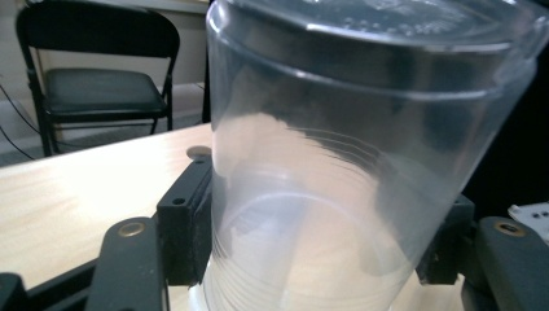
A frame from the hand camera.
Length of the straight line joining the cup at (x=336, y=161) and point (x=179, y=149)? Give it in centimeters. 46.0 centimeters
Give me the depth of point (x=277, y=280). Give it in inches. 2.8 inches
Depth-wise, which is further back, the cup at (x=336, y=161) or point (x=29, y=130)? point (x=29, y=130)
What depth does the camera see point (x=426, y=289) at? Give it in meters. 0.356 meters
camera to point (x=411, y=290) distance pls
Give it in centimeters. 34.8 centimeters
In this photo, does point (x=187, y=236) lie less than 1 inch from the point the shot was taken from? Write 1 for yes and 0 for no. 0
